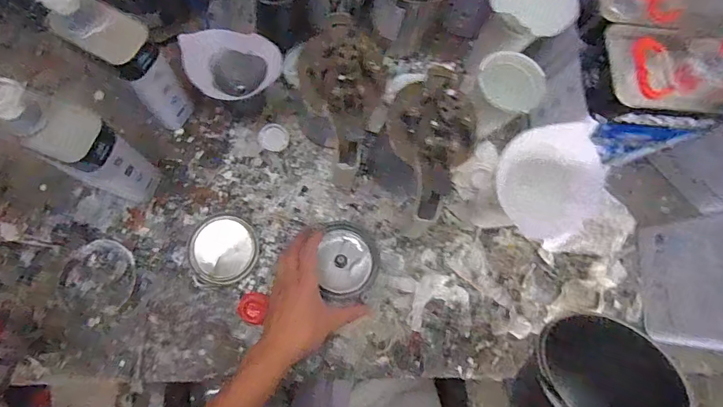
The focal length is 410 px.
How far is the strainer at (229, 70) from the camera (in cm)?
56.0
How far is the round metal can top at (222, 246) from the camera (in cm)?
57.7
